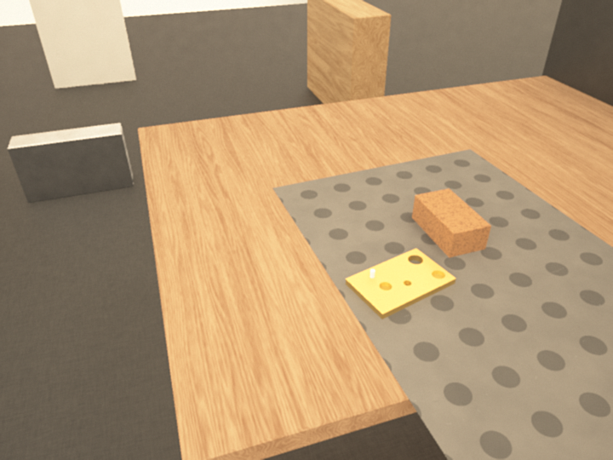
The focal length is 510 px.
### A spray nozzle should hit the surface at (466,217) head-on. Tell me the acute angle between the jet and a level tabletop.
About 90°.

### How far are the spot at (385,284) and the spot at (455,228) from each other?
About 12cm.

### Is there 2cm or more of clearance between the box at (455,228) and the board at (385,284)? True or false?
True.

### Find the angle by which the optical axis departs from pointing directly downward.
About 55°.

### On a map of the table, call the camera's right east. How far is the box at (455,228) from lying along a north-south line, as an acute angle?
About 19°.

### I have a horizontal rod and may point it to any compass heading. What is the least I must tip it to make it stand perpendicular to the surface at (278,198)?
About 88°.

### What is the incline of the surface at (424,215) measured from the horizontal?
About 90°.

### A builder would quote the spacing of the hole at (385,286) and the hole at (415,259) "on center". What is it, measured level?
About 7cm.

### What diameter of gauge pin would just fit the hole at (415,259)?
About 2cm.

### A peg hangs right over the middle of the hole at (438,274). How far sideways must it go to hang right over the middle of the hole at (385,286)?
About 7cm.

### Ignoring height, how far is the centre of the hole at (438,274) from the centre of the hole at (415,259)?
About 4cm.

